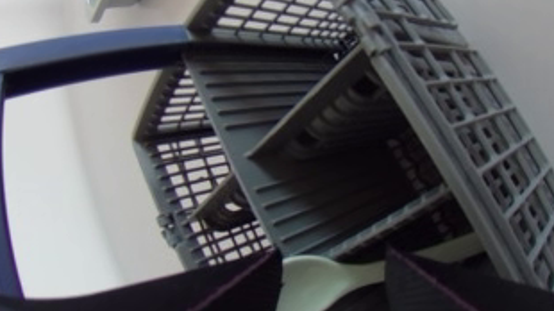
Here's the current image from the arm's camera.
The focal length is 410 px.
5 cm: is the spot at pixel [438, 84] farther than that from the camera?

yes

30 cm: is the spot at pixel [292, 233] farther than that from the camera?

no

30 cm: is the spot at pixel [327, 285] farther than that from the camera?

no

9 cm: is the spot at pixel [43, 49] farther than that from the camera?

yes

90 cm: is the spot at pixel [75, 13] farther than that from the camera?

no

